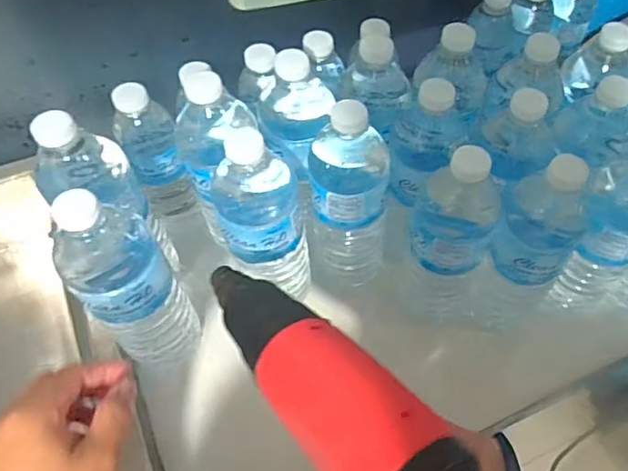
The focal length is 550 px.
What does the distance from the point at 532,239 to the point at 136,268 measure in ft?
1.110

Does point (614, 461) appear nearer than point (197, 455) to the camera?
No

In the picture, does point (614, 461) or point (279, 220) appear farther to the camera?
point (614, 461)

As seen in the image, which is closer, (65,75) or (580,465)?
(65,75)

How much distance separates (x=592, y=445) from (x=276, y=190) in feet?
4.110

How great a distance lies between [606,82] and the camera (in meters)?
0.474

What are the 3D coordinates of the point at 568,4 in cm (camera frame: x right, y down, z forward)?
(36.3, -33.1, 75.1)

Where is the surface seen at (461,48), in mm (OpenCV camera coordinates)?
(144, -182, 523)

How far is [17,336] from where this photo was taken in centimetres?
74.1

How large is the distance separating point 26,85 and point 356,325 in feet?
1.340

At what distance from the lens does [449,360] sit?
605 mm

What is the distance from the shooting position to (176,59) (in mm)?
591

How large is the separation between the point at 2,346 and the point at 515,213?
2.095 feet

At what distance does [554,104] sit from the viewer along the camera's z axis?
1.784ft

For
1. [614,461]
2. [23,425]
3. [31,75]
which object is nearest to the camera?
[23,425]

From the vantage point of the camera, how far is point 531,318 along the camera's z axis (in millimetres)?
627

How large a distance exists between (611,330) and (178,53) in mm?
574

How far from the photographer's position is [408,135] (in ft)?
1.706

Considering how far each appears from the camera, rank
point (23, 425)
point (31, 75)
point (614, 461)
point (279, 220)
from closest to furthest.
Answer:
point (23, 425)
point (279, 220)
point (31, 75)
point (614, 461)

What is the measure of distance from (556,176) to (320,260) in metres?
0.296

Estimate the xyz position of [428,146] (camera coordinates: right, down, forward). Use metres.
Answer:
(0.109, -0.084, 0.514)

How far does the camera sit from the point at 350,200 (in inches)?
20.22

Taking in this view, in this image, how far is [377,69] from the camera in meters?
0.516
